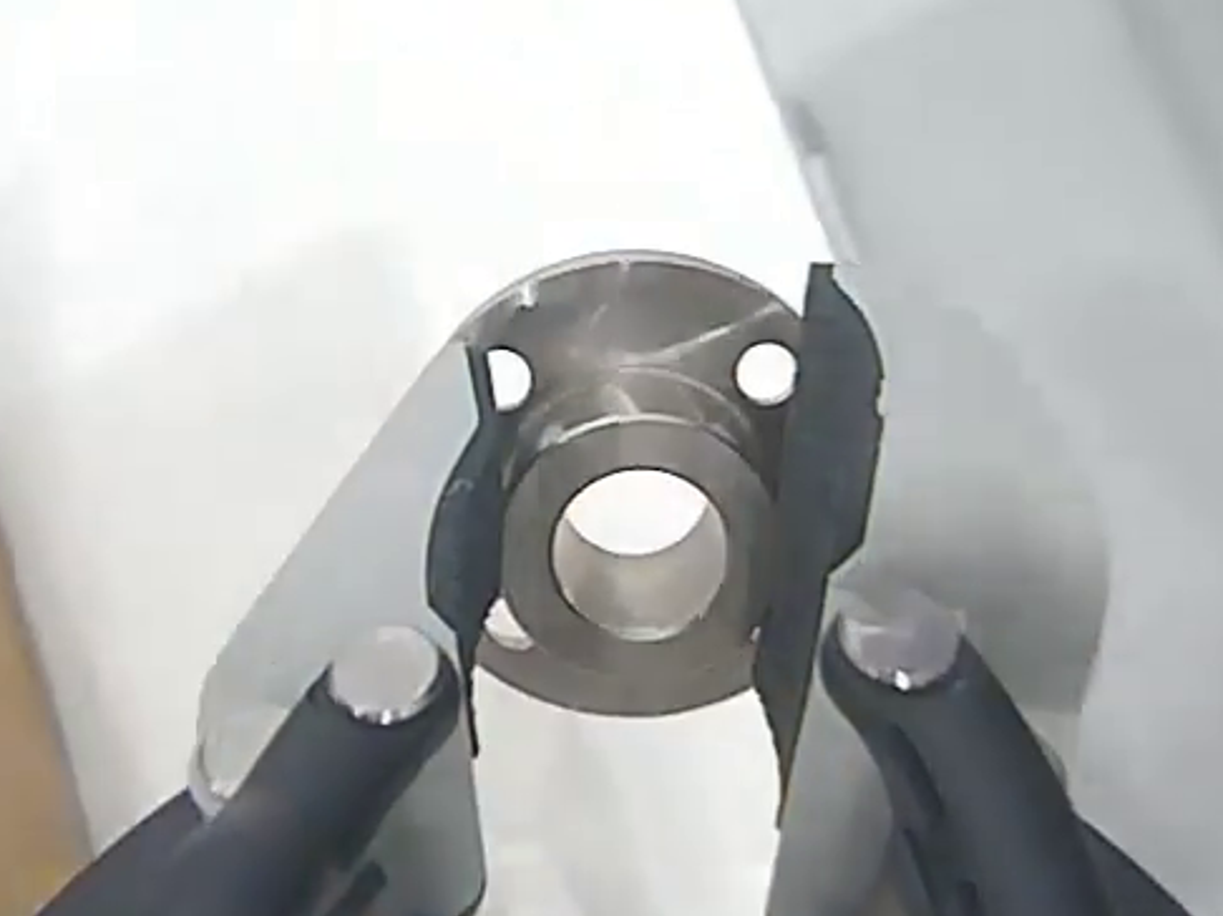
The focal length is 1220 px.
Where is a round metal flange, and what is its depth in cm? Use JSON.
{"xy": [615, 363], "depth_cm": 13.0}
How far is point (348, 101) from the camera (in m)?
0.310
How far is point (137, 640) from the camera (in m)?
0.325
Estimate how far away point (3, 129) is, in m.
0.359
